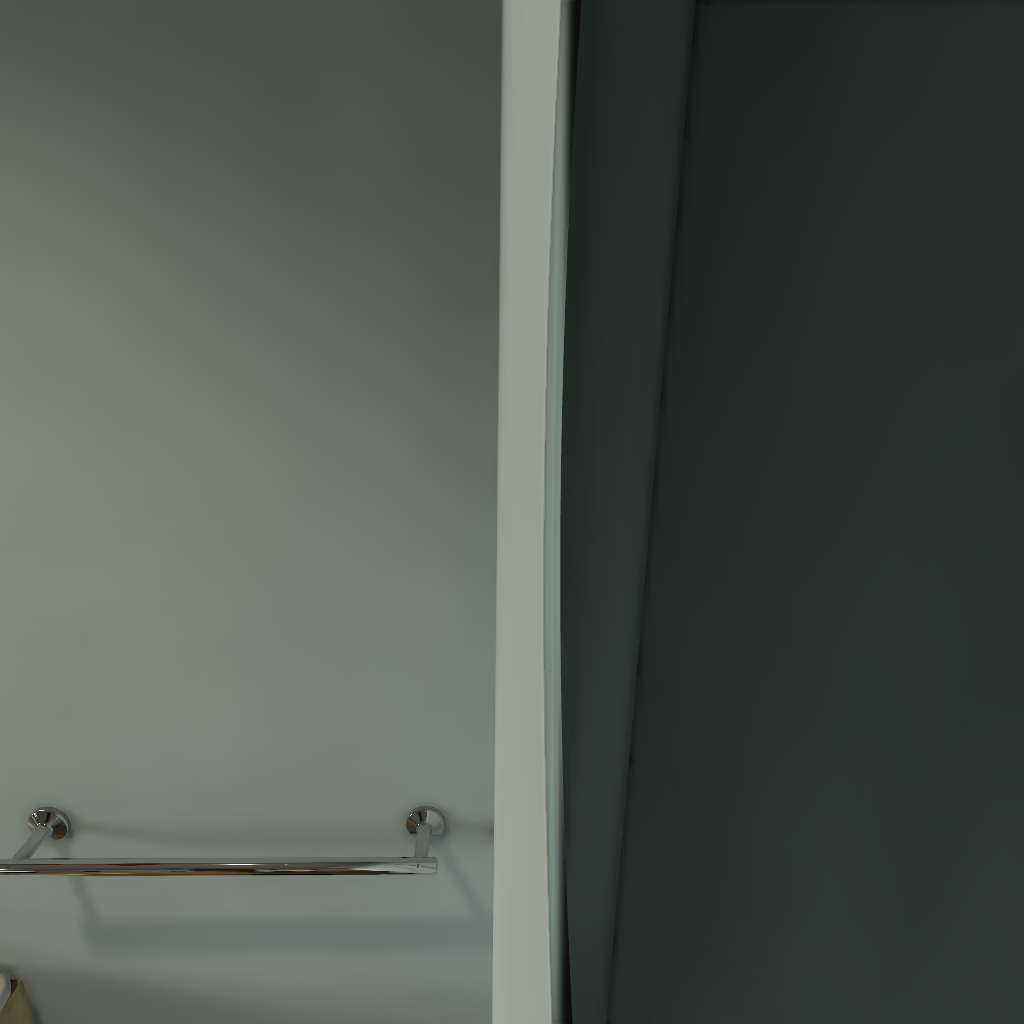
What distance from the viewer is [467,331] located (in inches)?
24.98

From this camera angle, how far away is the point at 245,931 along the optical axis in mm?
874

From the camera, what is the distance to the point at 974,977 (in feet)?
0.736

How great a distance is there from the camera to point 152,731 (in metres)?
0.772

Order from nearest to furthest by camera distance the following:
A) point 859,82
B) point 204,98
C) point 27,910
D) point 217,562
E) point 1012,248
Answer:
point 1012,248, point 859,82, point 204,98, point 217,562, point 27,910

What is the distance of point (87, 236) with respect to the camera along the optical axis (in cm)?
60.1

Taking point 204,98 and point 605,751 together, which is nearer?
point 204,98

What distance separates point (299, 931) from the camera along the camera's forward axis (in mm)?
876

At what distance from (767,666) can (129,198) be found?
2.107ft

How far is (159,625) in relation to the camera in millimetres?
728

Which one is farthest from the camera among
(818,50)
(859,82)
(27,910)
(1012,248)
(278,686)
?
(27,910)

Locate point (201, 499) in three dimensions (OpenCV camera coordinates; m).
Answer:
(-0.316, -0.013, 0.683)

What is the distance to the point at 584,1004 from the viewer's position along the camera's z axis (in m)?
0.931

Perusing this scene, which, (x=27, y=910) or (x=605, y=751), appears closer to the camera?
(x=605, y=751)

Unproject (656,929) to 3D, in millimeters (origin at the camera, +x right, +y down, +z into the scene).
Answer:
(142, 410, 659)

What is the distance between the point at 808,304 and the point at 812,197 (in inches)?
2.13

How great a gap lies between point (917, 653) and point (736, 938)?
295 mm

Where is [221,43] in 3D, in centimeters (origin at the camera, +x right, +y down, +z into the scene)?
(-24.1, -38.8, 55.6)

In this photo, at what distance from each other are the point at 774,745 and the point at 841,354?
0.220 metres

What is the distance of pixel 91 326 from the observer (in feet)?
2.055

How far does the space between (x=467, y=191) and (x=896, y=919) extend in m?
0.587

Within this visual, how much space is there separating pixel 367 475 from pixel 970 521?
54.4cm

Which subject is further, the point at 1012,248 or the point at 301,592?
the point at 301,592
